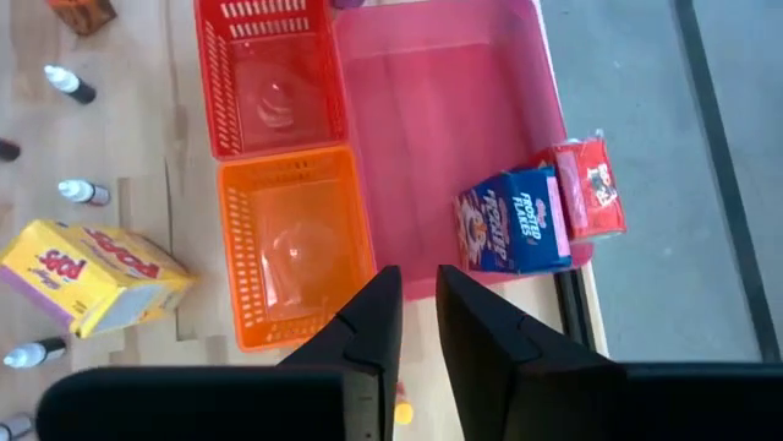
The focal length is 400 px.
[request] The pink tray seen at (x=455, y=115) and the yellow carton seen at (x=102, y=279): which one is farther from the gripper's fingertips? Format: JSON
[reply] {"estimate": "pink tray"}
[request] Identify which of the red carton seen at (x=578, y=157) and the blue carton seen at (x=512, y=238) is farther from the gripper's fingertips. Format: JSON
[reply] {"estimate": "red carton"}
